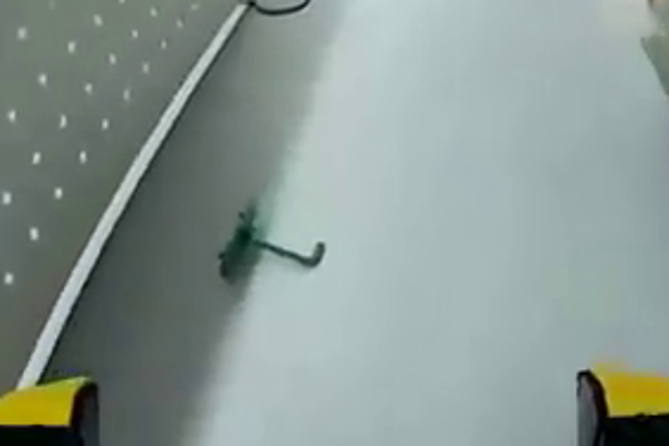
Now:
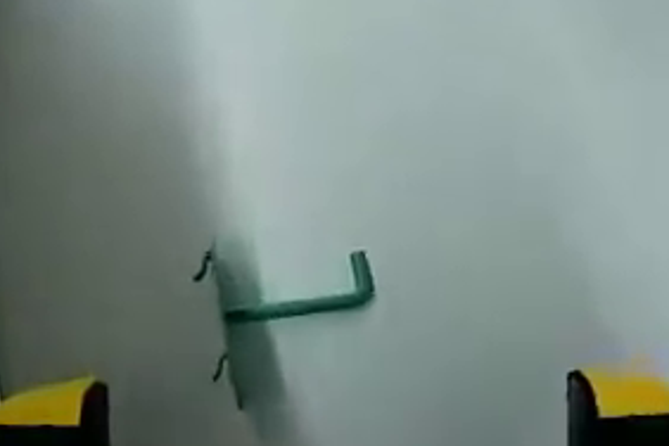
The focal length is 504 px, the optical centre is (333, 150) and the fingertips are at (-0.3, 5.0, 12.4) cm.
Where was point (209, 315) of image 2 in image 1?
[236, 232]
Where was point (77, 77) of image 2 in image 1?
[235, 124]
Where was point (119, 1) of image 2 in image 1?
[278, 98]
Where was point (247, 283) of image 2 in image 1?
[263, 228]
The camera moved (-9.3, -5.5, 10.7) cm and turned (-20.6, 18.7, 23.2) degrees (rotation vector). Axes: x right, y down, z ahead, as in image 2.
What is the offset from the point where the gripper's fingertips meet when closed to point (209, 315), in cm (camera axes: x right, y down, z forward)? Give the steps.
In image 1: (236, 232)
Lens distortion: small
Corrected for the turn = (236, 232) rotated by (20.6, -18.7, -23.2) degrees = (60, 123)
Shift in y = 123 - 315 = -192 px
Pixels from centre = 123 - 150 = -27 px
Depth = (focal length * move down - pixels from centre * move ahead) / shift = (504 * (-5.5) - (-27) * 10.7) / (-192) = (-2772 - (-288.9)) / (-192) = -2483.1 / (-192) = 12.9 cm
Right of the camera ≈ -3.4 cm
Down from the camera ≈ 4.5 cm
From the fingertips = (right, down, depth) - fingertips = (-3.4, 4.5, 12.9) - (-0.3, 5.0, 12.4) = (-3.1, -0.5, 0.5) cm
Between the fingers? maybe
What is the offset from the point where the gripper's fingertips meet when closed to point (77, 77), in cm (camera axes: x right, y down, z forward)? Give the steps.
In image 1: (235, 124)
Lens distortion: too large to triangulate
Estimated depth ≈ 16.2 cm
Right of the camera ≈ -9.1 cm
Down from the camera ≈ -2.6 cm
From the fingertips = (right, down, depth) - fingertips = (-9.1, -2.6, 16.2) - (-0.3, 5.0, 12.4) = (-8.8, -7.6, 3.8) cm
Between the fingers? no
